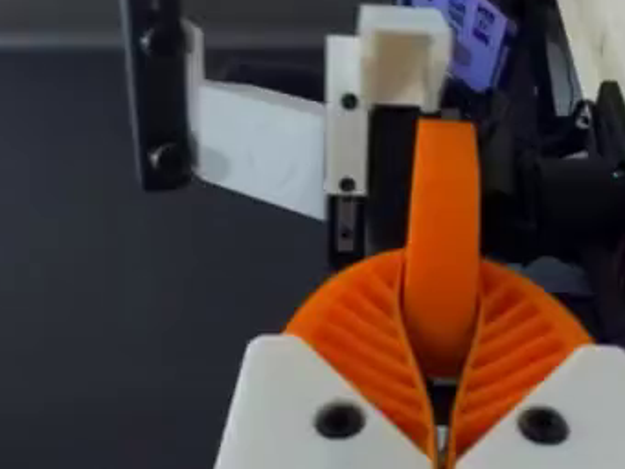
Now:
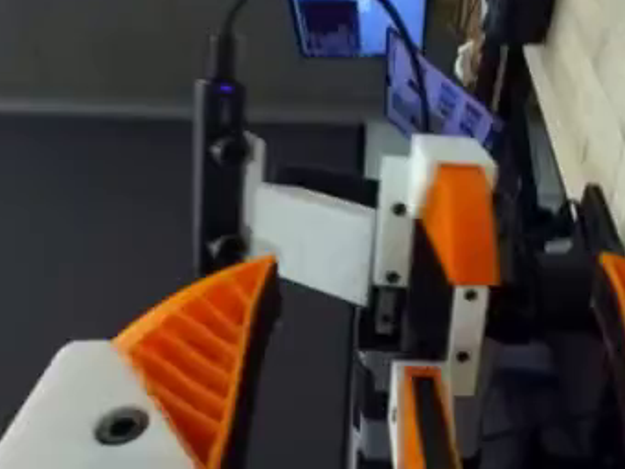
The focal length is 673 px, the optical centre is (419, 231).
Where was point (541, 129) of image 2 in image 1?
[557, 27]
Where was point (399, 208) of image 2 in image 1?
[350, 100]
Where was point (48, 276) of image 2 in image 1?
[78, 209]
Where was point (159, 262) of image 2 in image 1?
[185, 193]
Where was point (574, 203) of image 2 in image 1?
[588, 104]
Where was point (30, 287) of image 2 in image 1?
[61, 220]
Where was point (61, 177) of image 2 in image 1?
[86, 109]
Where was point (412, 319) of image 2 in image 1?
[373, 232]
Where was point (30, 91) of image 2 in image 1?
[50, 21]
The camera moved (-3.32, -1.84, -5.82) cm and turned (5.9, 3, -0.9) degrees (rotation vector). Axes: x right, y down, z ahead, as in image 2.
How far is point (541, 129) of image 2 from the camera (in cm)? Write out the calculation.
Match in image 1: (557, 27)
Lens distortion: small
Corrected for the turn = (557, 27) rotated by (-5.9, -3, 0.9) degrees = (520, 104)
Parallax in y = 104 − 129 = -25 px
Pixels from centre = 104 − 231 = -127 px
Depth = (focal length × move down − pixels from centre × move ahead) / parallax = (673 × (-1.84) − (-127) × (-5.82)) / (-25) = (-1238.32 − 739.14) / (-25) = -1977.46 / (-25) = 79.1 cm
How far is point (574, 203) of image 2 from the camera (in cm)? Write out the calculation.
Match in image 1: (588, 104)
Lens distortion: small
Corrected for the turn = (588, 104) rotated by (-5.9, -3, 0.9) degrees = (550, 178)
Parallax in y = 178 − 203 = -25 px
Pixels from centre = 178 − 231 = -53 px
Depth = (focal length × move down − pixels from centre × move ahead) / parallax = (673 × (-1.84) − (-53) × (-5.82)) / (-25) = (-1238.32 − 308.46) / (-25) = -1546.78 / (-25) = 61.9 cm
